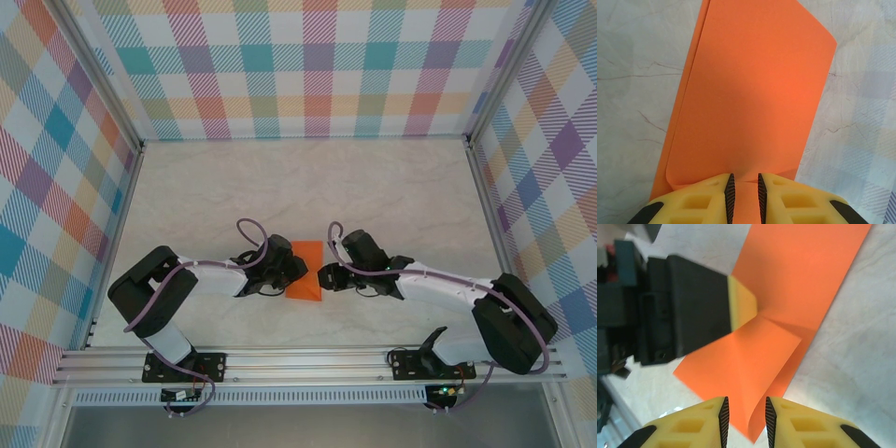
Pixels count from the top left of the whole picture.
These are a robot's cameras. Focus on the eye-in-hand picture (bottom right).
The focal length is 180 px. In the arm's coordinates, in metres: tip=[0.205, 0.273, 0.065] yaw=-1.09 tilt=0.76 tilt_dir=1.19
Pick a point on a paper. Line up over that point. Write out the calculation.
Paper: pixel (755, 364)
Going straight down, the gripper lands at: (786, 387)
Error right in the picture ~ -0.026 m
Error up in the picture ~ 0.017 m
Picture right, in the arm's axes = (cos(yaw), sin(yaw)) = (cos(-1.09), sin(-1.09)) = (0.462, -0.887)
Picture up, in the arm's axes = (-sin(yaw), cos(yaw)) = (0.887, 0.462)
Move = error right * picture right + error up * picture up = -0.026 * (0.462, -0.887) + 0.017 * (0.887, 0.462) = (0.003, 0.031) m
Goal = tip + move = (0.205, 0.273) + (0.003, 0.031) = (0.208, 0.304) m
Length of the move = sqrt(0.003**2 + 0.031**2) = 0.031 m
Lined up before moving (within 0.02 m)? 0.031 >= 0.02, so no
